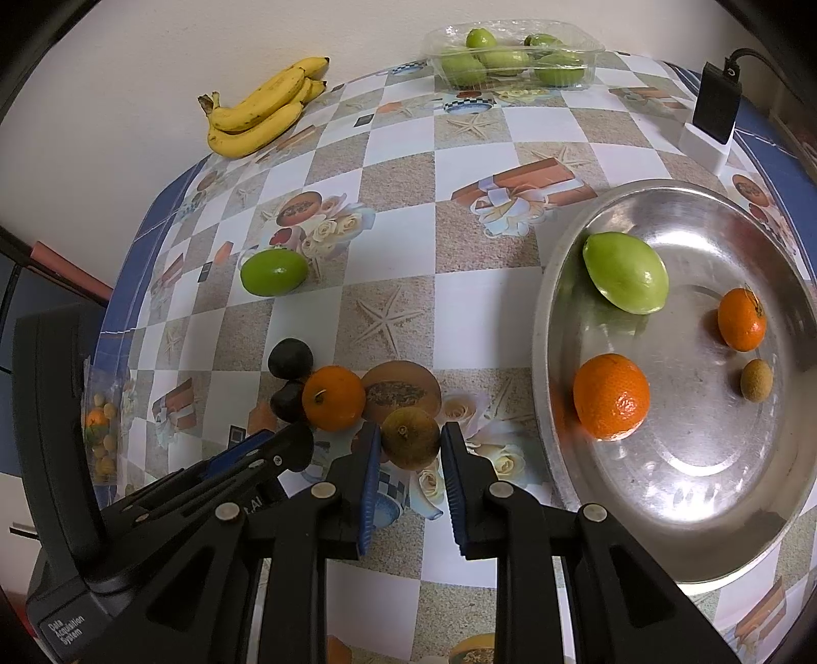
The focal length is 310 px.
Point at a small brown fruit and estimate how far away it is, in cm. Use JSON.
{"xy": [409, 439], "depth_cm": 12.1}
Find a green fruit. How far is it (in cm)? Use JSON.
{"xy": [628, 273], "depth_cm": 12.2}
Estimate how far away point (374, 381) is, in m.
0.188
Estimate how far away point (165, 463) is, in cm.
23.9
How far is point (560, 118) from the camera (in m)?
0.198
